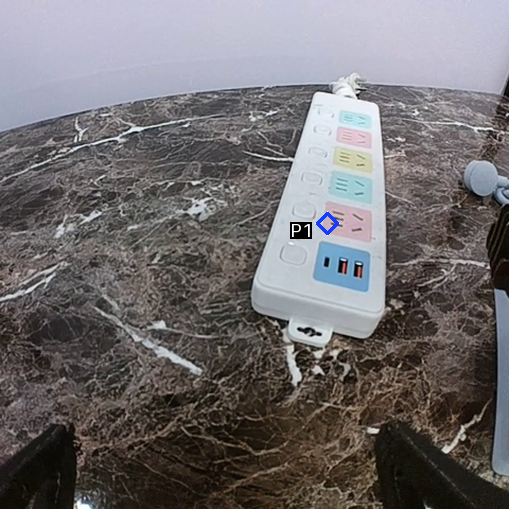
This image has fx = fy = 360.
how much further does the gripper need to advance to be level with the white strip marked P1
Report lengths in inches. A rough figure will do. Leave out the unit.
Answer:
6
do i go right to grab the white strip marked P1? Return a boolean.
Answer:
True
